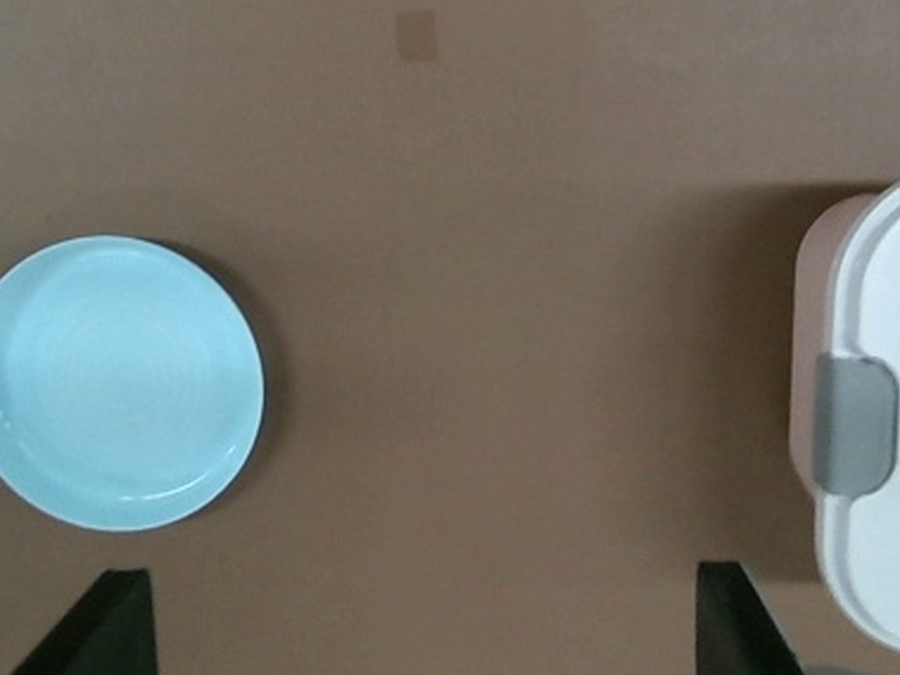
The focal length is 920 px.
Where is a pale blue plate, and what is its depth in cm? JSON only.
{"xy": [110, 374], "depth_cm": 57.5}
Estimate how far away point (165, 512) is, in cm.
57.3
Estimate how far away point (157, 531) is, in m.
0.593
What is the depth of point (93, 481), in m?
0.582
